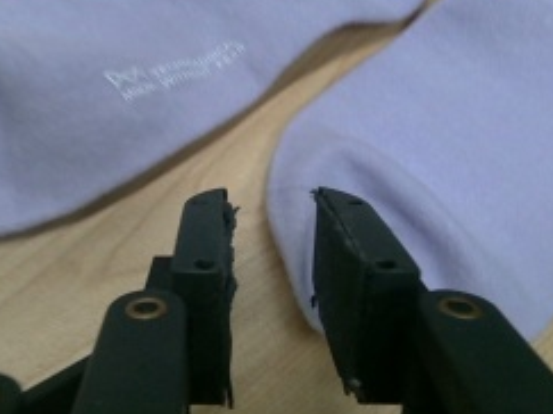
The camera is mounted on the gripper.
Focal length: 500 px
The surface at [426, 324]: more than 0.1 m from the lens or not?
no
